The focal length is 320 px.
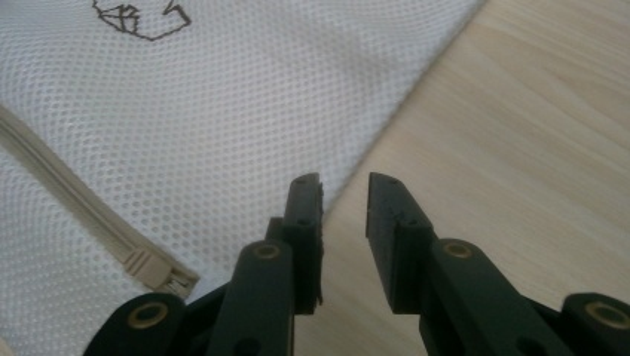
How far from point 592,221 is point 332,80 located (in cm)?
12.9

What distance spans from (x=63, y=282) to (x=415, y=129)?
0.503 ft

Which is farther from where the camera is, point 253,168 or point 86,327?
point 253,168

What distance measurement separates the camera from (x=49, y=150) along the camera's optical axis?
0.478 feet

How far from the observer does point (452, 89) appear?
0.152 m

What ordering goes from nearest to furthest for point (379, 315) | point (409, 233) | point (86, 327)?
point (409, 233)
point (86, 327)
point (379, 315)

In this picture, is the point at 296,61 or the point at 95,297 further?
the point at 296,61

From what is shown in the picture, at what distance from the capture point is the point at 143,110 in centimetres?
15.3

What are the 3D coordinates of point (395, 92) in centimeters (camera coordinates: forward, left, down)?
(15.1, -3.8, -4.0)

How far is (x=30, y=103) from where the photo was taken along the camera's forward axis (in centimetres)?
15.2

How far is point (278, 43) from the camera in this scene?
0.164 meters

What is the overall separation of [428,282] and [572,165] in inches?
4.68

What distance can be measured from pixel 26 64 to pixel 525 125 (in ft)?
0.798

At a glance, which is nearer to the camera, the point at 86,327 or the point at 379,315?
the point at 86,327

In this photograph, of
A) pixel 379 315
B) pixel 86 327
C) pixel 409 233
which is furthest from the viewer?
pixel 379 315

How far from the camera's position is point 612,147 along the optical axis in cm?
14.1

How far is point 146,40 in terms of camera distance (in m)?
0.172

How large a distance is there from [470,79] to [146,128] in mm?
153

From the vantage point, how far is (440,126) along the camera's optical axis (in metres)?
0.149

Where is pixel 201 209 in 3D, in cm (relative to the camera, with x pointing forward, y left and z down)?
(12.8, 4.5, 1.3)

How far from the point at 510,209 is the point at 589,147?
4.6cm

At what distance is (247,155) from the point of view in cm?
14.6

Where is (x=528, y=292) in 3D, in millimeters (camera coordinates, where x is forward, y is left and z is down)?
(130, -87, 47)
